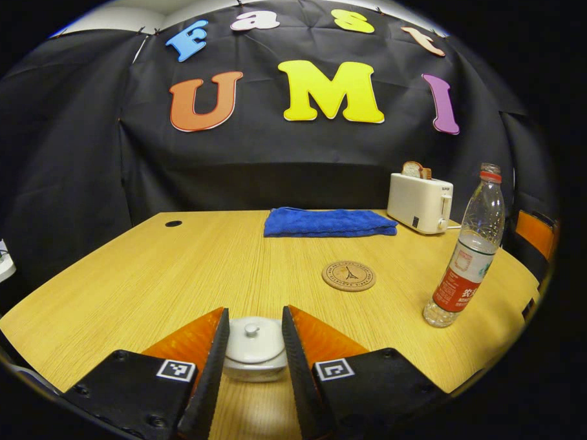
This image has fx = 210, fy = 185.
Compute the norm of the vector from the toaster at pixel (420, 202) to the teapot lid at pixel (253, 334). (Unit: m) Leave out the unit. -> 0.515
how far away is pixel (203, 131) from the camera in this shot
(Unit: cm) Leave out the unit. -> 61.5
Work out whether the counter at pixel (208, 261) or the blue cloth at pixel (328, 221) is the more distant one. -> blue cloth
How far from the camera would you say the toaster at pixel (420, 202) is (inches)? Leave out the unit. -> 18.0
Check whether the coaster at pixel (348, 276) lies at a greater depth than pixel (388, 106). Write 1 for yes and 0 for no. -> 0
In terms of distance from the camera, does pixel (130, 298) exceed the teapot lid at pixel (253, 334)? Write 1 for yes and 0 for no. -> 1
